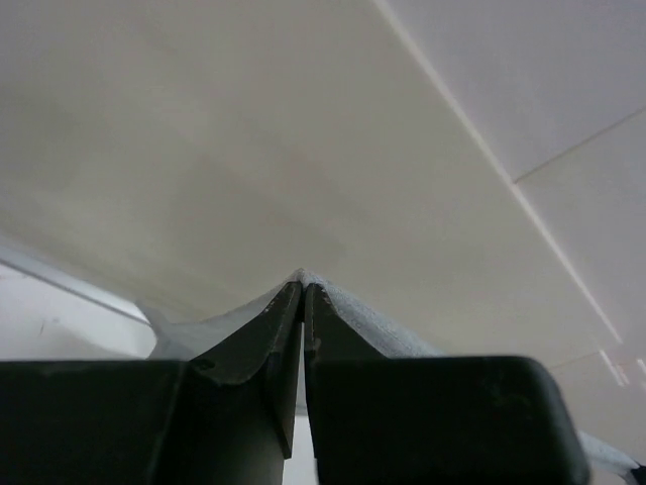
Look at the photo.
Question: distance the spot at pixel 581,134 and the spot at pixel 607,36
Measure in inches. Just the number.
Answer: 4.2

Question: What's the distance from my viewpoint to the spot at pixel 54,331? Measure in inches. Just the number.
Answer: 20.5

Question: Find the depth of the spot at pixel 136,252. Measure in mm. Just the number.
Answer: 545

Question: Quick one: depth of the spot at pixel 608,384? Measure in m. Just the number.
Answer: 0.787

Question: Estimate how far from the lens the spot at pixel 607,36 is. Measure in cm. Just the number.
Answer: 37.7

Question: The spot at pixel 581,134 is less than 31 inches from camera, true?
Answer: Yes

